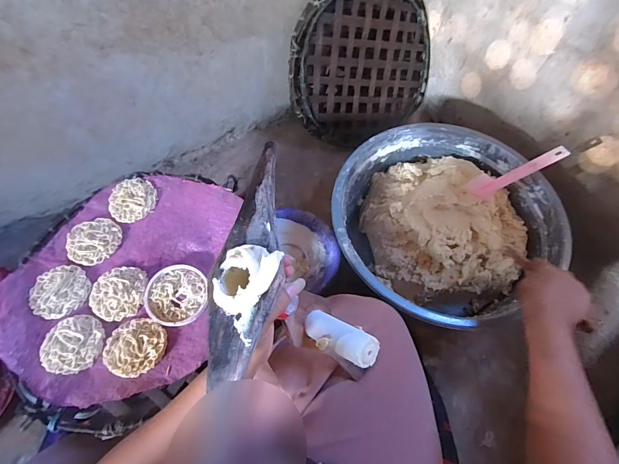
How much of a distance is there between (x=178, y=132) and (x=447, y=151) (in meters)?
0.608

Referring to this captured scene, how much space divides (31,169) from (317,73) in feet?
2.034

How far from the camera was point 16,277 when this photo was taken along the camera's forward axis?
1.636 ft

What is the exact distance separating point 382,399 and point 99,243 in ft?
1.554

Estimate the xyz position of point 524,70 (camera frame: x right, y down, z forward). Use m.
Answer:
(0.435, -0.327, 0.699)

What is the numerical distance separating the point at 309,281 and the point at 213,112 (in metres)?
0.446

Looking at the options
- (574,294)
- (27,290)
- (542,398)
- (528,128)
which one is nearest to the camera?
(542,398)

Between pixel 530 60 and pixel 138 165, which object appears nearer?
pixel 530 60

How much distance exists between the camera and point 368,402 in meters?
0.467

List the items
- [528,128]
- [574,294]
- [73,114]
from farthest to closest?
1. [528,128]
2. [73,114]
3. [574,294]

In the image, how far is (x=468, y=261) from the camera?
63.2cm

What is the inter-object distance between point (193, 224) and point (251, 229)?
0.907ft

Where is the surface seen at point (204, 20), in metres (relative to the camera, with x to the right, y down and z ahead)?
(-0.195, -0.392, 0.641)

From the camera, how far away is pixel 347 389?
47.3 cm

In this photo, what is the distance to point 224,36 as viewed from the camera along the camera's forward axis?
2.236 feet

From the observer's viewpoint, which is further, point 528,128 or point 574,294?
point 528,128

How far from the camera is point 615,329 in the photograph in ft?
2.384

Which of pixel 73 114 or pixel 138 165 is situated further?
pixel 138 165

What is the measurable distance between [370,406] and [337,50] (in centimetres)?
70.4

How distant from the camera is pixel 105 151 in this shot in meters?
0.748

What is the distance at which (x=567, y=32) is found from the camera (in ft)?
1.987

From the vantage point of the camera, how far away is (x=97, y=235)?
535 millimetres

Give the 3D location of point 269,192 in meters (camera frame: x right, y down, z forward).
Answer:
(-0.037, -0.037, 0.320)
